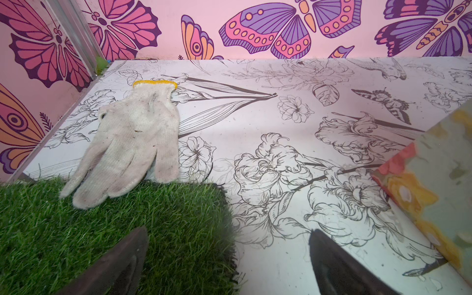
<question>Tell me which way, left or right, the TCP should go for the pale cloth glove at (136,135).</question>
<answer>Left</answer>
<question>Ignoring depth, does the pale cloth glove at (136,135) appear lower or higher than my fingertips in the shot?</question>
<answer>Higher</answer>
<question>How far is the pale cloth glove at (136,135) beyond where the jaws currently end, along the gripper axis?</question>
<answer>Around 14.4 centimeters</answer>
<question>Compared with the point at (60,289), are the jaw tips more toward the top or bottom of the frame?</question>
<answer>Top</answer>
